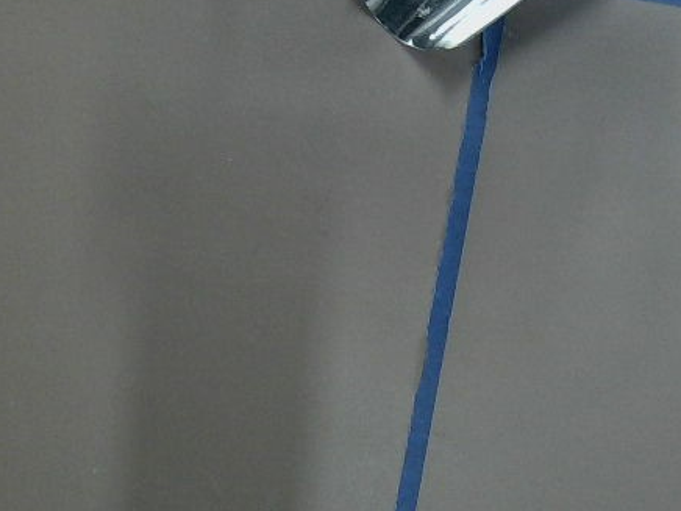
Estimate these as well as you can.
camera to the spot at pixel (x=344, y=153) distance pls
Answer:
Looks like 34.6 cm.
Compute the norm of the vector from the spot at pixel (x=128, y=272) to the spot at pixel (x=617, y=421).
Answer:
Somewhere around 24.9 cm.
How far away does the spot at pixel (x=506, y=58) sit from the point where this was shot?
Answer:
Approximately 33.3 cm.
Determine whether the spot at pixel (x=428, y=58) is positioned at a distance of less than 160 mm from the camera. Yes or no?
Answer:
no
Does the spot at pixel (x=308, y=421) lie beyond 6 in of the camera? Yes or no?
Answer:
yes
